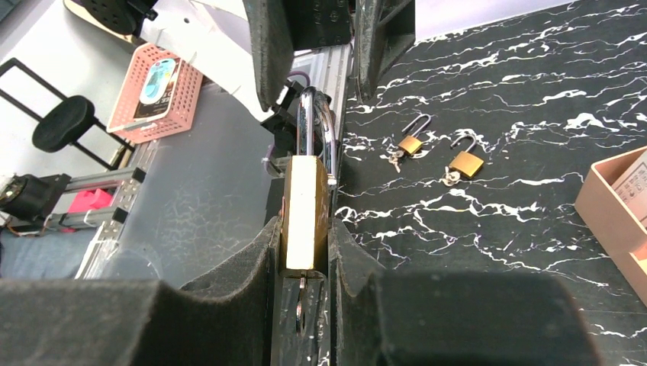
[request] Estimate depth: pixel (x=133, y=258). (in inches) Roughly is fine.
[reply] Approx. 26 in
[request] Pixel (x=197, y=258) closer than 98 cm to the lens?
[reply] Yep
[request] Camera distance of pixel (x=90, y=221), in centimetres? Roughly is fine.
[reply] Approx. 77 cm
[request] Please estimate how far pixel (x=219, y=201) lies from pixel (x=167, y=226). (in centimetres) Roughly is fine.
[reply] Approx. 13 cm
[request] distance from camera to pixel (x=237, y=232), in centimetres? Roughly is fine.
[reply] Approx. 59 cm
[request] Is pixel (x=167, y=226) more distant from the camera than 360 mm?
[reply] Yep
